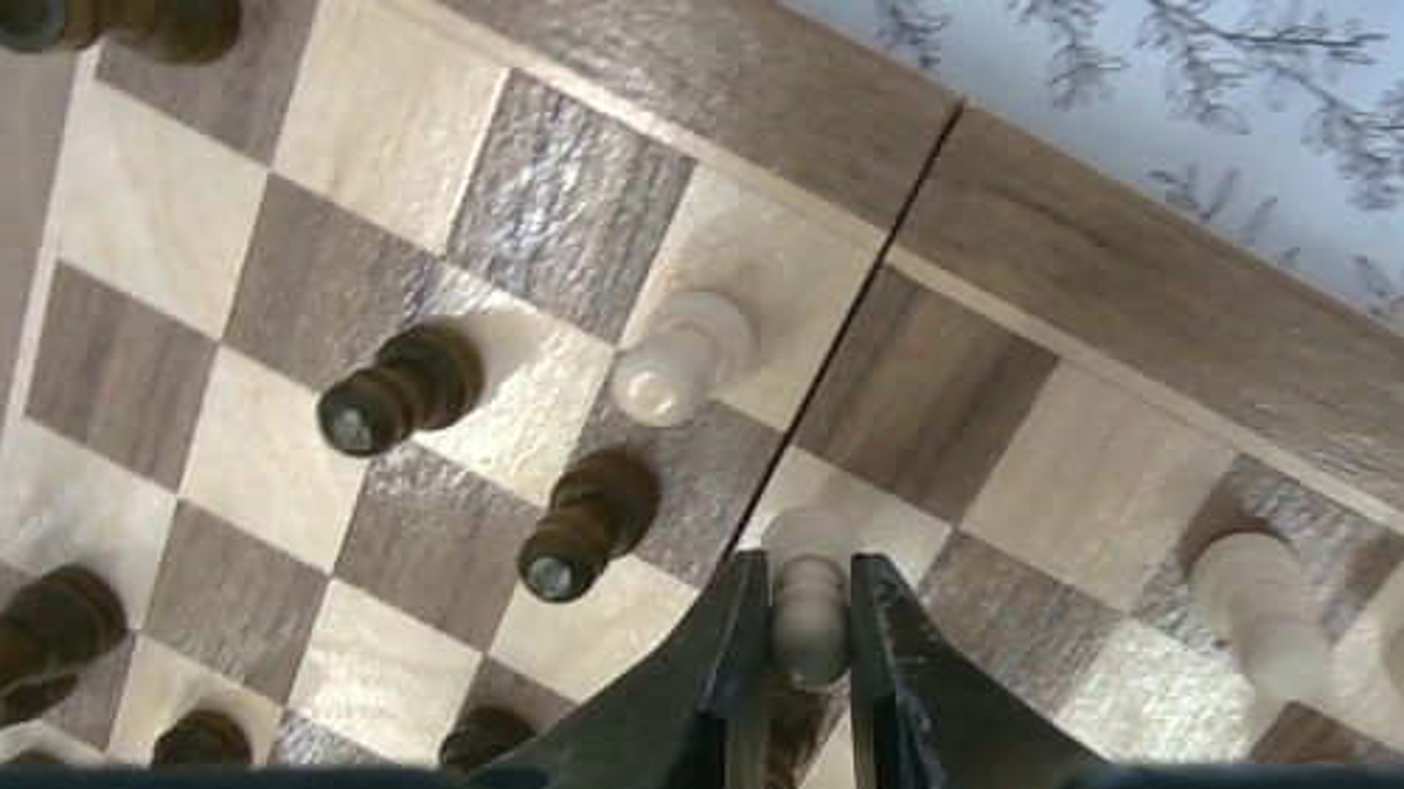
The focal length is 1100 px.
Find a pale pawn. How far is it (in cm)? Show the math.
Position in the image: (697, 349)
Opposite edges: (649, 335), (717, 389)
Size in the image = √((717 - 649)² + (389 - 335)²) = 87 px
Physical size ≈ 1.1 cm
Depth = focal length · physical size / size in the image = 1100 · 1.1 / 87 = 13.9 cm
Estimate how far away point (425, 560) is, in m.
0.18
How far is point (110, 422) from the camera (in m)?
0.18
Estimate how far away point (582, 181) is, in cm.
15.9
